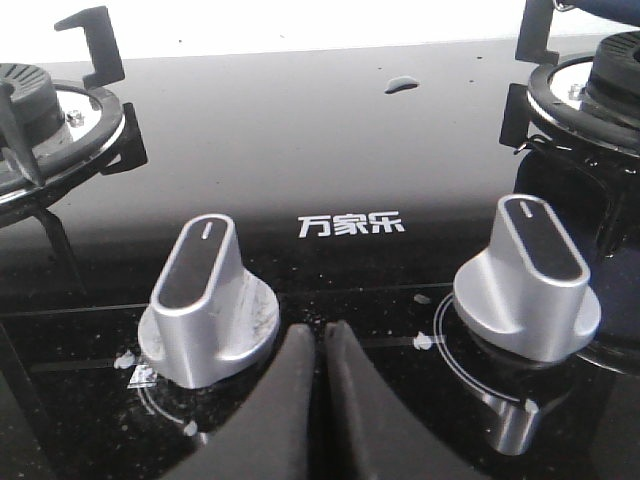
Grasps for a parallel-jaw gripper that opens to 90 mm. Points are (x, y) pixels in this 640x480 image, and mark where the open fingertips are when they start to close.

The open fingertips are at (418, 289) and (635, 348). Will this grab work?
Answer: Yes

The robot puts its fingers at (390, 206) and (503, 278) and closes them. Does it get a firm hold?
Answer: No

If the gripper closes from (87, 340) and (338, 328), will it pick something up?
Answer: Yes

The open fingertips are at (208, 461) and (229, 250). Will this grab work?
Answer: Yes

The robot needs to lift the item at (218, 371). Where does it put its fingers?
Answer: [[105, 367], [313, 307]]

